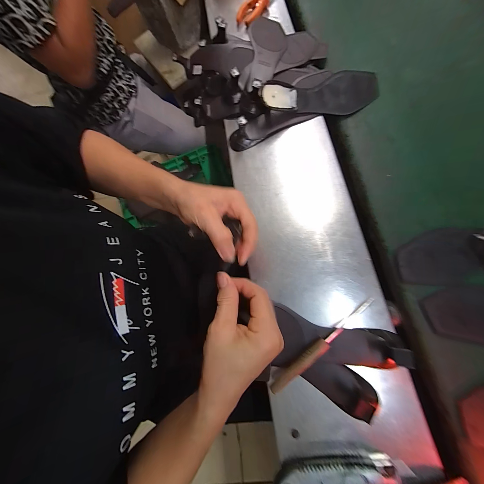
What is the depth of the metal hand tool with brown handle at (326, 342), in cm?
29.9
